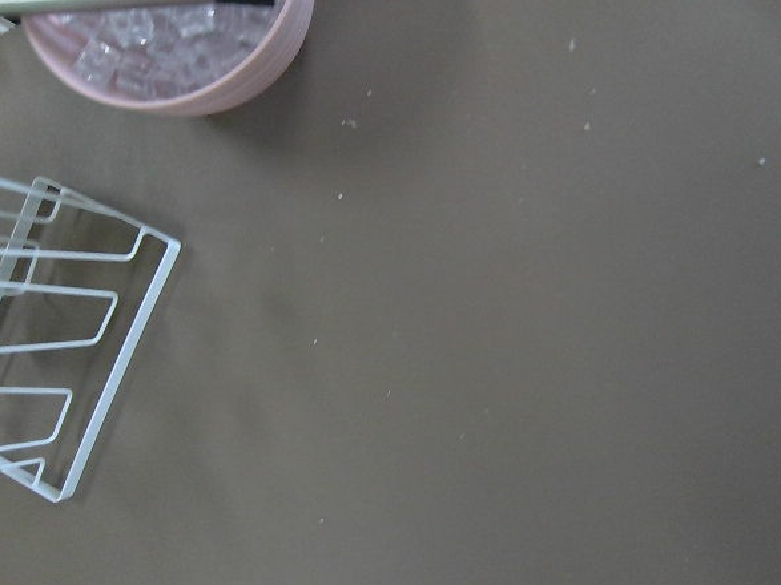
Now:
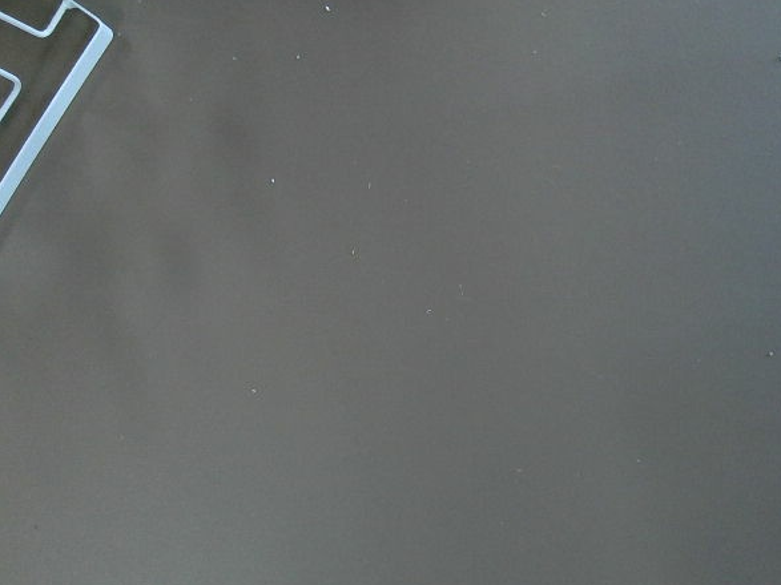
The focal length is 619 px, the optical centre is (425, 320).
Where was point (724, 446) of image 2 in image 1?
[765, 544]
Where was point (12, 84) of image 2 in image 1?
[111, 299]
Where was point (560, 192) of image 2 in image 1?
[562, 318]
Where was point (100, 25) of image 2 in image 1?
[169, 242]
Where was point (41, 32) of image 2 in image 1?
[127, 256]
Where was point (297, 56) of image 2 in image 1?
[321, 237]
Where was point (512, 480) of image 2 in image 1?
out of view
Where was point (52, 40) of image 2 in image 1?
[136, 261]
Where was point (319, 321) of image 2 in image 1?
[365, 457]
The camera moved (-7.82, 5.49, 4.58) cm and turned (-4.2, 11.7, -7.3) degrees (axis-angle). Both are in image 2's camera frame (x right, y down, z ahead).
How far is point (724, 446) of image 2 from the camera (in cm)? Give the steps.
In image 1: (765, 544)
Lens distortion: small
Corrected for the turn = (765, 544) rotated by (4.2, -11.7, 7.3) degrees = (585, 508)
Shift in x = 585 − 724 = -139 px
Pixels from centre = 585 − 425 = 160 px
Depth = (focal length × move right − pixels from centre × move ahead) ÷ shift = (619 × (-7.82) − 160 × 4.58) ÷ (-139) = (-4840.58 − 732.8) ÷ (-139) = -5573.38 ÷ (-139) = 40.1 cm
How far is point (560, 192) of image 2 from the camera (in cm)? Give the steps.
In image 1: (562, 318)
Lens distortion: small
Corrected for the turn = (562, 318) rotated by (4.2, -11.7, 7.3) degrees = (436, 282)
Shift in x = 436 − 560 = -124 px
Pixels from centre = 436 − 425 = 11 px
Depth = (focal length × move right − pixels from centre × move ahead) ÷ shift = (619 × (-7.82) − 11 × 4.58) ÷ (-124) = (-4840.58 − 50.38) ÷ (-124) = -4890.96 ÷ (-124) = 39.4 cm
